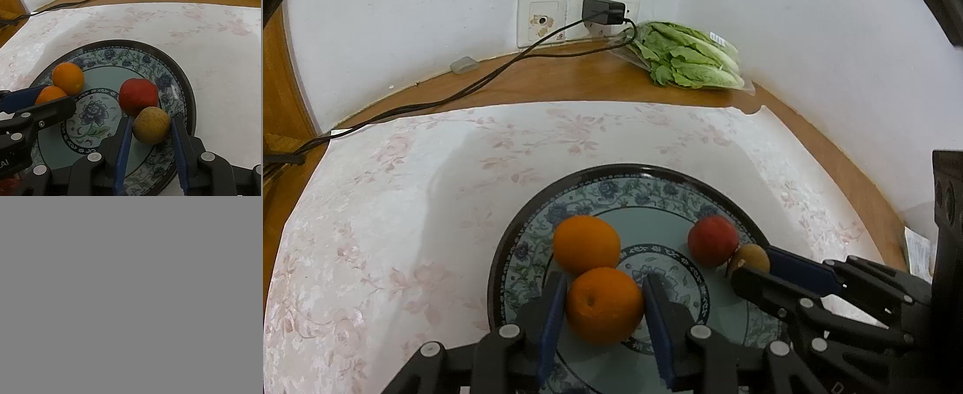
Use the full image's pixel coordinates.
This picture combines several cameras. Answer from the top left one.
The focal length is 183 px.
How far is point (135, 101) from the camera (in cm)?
13.4
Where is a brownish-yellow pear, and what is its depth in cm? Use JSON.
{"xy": [151, 125], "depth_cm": 11.5}
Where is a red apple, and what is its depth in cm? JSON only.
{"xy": [139, 97], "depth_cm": 13.3}
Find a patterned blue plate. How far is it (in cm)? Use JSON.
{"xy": [123, 54], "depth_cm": 19.4}
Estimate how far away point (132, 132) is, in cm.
11.3
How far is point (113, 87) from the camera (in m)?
0.174
